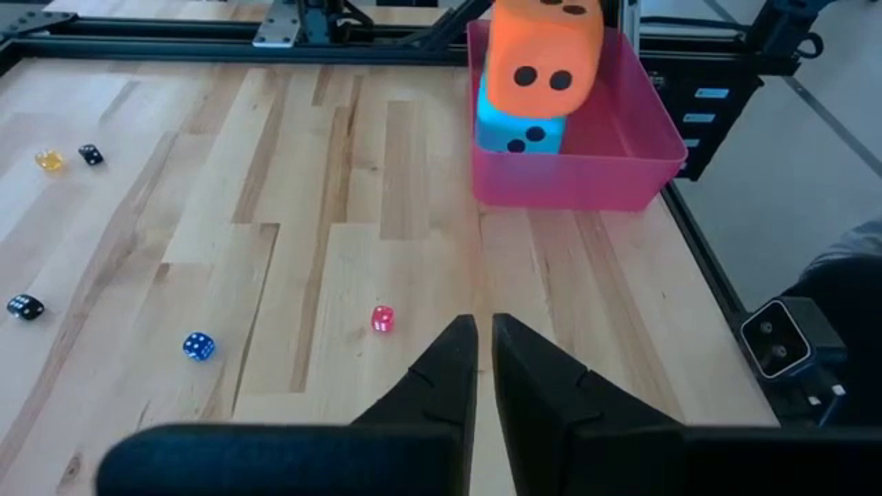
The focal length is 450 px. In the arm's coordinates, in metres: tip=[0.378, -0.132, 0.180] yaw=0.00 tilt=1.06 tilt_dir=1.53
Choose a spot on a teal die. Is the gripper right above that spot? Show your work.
Teal die: at (521, 134)
Where the gripper would land: below the image
Error right in the image ≈ 0.067 m
Error up in the image ≈ 0.285 m
Image right, in the arm's axes = (cos(yaw), sin(yaw)) = (cos(0.00), sin(0.00)) = (1.000, 0.000)
Image up, in the arm's axes = (-sin(yaw), cos(yaw)) = (0.000, 1.000)
Move = error right × image right + error up × image up = 0.067 × (1.000, 0.000) + 0.285 × (0.000, 1.000) = (0.067, 0.285) m
Target = tip + move = (0.378, -0.132) + (0.067, 0.285) = (0.445, 0.153) m
Distance to move = √(0.067² + 0.285²) = 0.293 m
Lined up (within 0.02 m)? 0.293 ≥ 0.02, so no
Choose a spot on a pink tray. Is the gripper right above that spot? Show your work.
Pink tray: at (648, 138)
Where the gripper would land: below the image
Error right in the image ≈ 0.200 m
Error up in the image ≈ 0.314 m
Image right, in the arm's axes = (cos(yaw), sin(yaw)) = (cos(0.00), sin(0.00)) = (1.000, 0.000)
Image up, in the arm's axes = (-sin(yaw), cos(yaw)) = (0.000, 1.000)
Move = error right × image right + error up × image up = 0.200 × (1.000, 0.000) + 0.314 × (0.000, 1.000) = (0.200, 0.314) m
Target = tip + move = (0.378, -0.132) + (0.200, 0.314) = (0.578, 0.182) m
Distance to move = √(0.200² + 0.314²) = 0.372 m
Lined up (within 0.02 m)? 0.372 ≥ 0.02, so no
